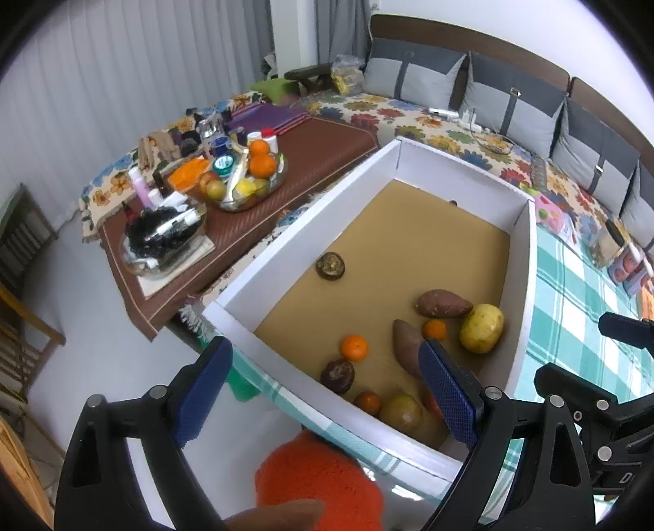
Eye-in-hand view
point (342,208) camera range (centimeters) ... 38.1
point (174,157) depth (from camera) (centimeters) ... 82.0
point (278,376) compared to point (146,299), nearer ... point (278,376)
